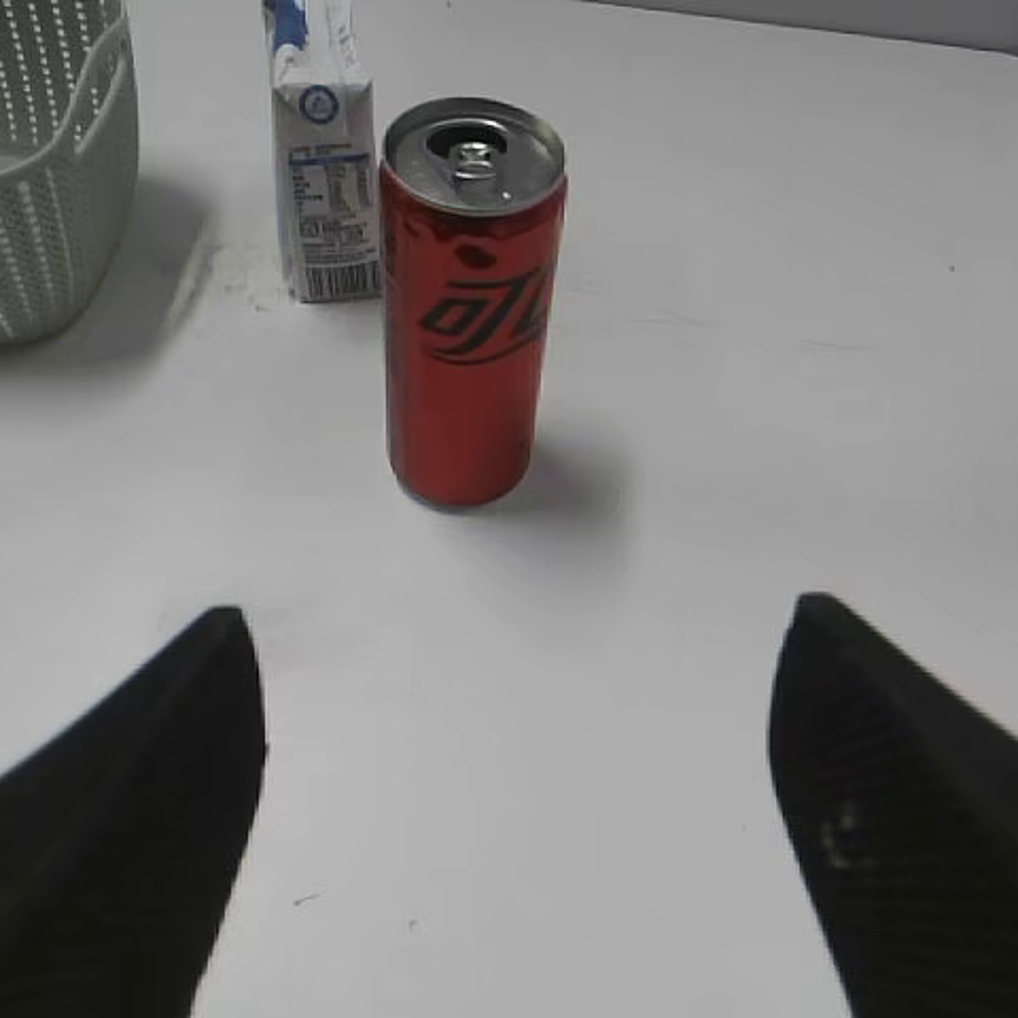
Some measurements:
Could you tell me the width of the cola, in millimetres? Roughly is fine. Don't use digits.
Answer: fifty millimetres
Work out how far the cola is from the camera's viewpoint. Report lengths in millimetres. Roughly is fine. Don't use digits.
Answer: two hundred ninety-nine millimetres
